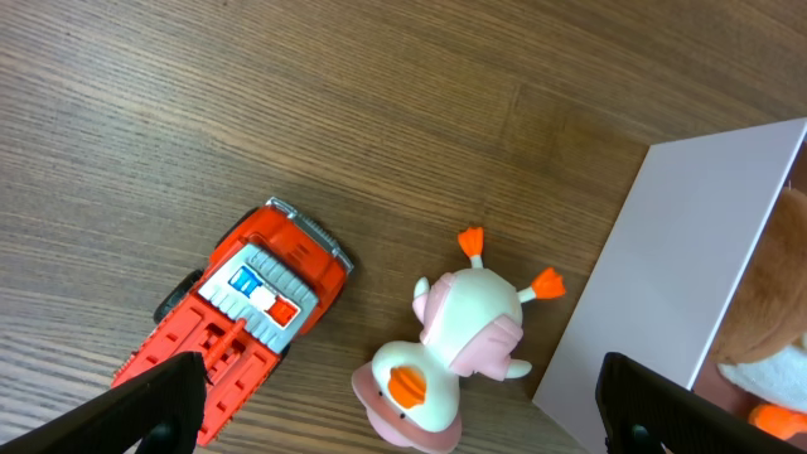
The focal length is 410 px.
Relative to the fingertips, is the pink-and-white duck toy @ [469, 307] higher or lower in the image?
In the image, the pink-and-white duck toy @ [469, 307] appears higher than the fingertips.

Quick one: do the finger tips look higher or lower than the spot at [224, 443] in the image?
In the image, the finger tips appear higher than the spot at [224, 443].

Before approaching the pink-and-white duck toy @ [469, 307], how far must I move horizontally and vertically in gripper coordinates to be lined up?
You'd move 34 millimetres right and 56 millimetres down.

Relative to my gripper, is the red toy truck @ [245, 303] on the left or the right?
From what I can see, left.

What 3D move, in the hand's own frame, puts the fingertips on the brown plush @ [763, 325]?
Shift 175 millimetres right, 57 millimetres down and 85 millimetres forward.

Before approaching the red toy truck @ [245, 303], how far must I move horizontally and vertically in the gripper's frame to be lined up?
Shift 61 millimetres left and 25 millimetres down.

